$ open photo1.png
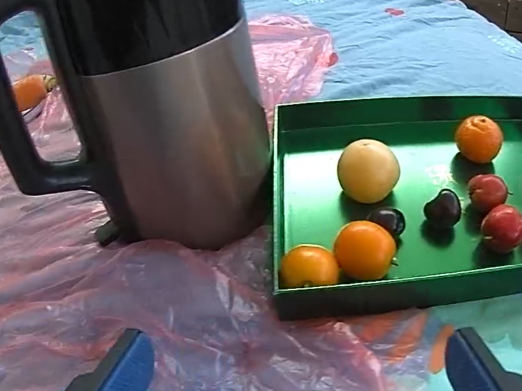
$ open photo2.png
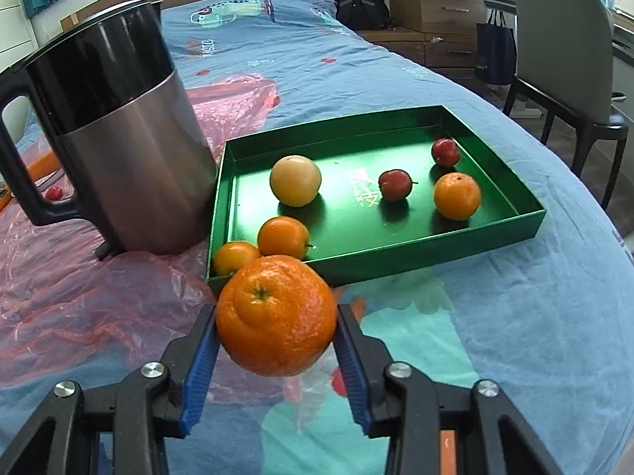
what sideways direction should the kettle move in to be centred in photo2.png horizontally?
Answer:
Right
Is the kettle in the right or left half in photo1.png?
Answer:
Left
